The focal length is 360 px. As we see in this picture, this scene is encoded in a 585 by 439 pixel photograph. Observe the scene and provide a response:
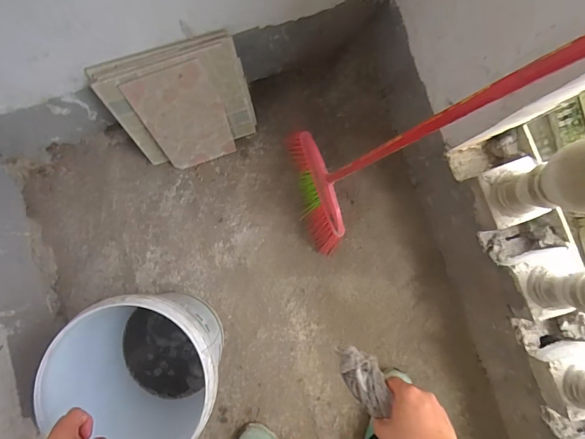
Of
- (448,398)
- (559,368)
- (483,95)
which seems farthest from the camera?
(448,398)

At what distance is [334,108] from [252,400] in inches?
33.88

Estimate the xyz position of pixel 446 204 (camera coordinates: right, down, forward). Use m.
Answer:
(0.386, -0.038, 0.908)

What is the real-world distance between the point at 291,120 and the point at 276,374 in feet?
2.34

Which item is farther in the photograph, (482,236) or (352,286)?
(352,286)

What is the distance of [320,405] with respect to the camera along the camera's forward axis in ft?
3.19

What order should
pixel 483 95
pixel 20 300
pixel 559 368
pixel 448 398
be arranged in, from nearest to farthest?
1. pixel 483 95
2. pixel 559 368
3. pixel 20 300
4. pixel 448 398

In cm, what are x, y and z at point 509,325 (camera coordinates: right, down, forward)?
(49.1, 23.9, 82.4)

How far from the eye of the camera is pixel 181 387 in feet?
2.94

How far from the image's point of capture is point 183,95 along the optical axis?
0.80 meters

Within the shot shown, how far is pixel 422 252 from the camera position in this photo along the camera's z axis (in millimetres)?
1020

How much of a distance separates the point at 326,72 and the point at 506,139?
0.51 metres

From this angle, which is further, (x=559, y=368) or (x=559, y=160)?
(x=559, y=368)

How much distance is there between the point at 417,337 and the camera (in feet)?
3.30

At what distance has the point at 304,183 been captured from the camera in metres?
0.95

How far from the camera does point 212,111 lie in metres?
0.86

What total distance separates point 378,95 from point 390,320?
64.2 cm

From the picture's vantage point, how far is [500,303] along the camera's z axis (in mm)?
839

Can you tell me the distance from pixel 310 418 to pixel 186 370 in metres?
0.36

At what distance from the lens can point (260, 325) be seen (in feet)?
3.22

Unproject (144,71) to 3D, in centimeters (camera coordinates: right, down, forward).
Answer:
(-31.5, -31.4, 74.2)

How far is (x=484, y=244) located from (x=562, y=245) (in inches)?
5.66
